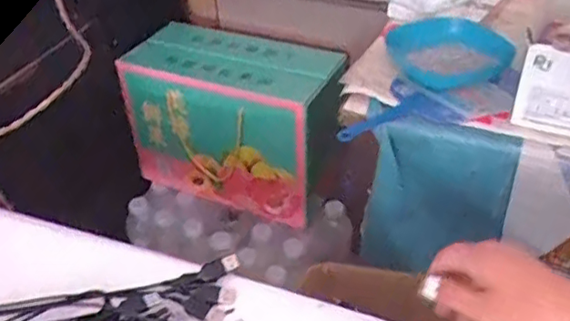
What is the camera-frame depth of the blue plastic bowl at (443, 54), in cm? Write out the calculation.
Edges: (395, 65), (511, 42)
Real span parallel to the image plane ≈ 14.0 cm
Span in pixels = √((511 - 395)² + (65 - 42)²) = 118 px
Focal length ≈ 610 px
Depth = focal length × real span / span in pixels = 610 × 14.0 / 118 = 72.4 cm
